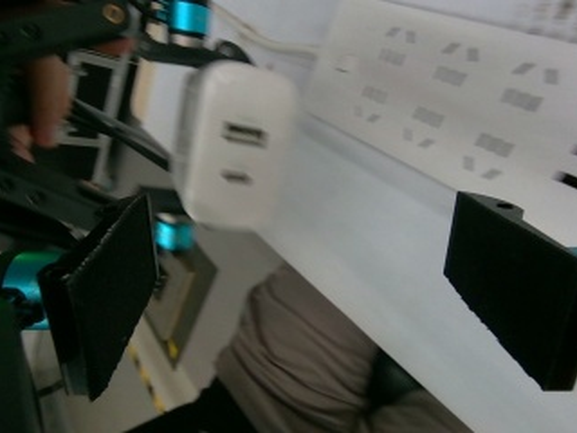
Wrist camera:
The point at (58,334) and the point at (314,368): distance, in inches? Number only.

19.0

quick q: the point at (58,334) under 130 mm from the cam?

Yes

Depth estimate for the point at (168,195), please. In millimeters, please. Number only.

153

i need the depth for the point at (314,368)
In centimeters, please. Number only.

50.9

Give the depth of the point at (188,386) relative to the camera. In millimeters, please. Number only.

1621

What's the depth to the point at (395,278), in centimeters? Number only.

29.2

